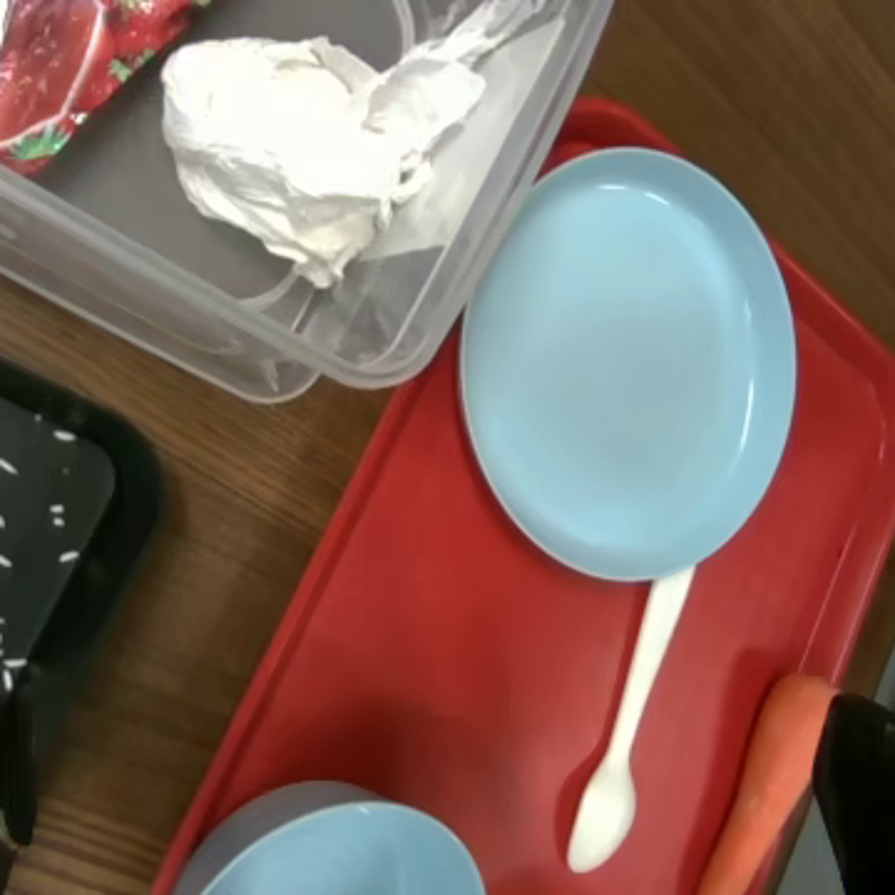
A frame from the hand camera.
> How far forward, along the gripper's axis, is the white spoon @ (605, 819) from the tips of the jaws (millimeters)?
185 mm.
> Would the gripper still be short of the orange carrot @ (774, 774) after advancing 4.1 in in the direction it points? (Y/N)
Y.
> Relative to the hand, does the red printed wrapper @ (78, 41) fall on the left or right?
Left.
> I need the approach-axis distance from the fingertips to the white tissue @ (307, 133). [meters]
0.187 m.
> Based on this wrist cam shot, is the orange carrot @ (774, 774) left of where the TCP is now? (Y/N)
N.
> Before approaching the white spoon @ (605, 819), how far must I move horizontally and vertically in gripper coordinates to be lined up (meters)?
Right: 0.080 m; down: 0.240 m.
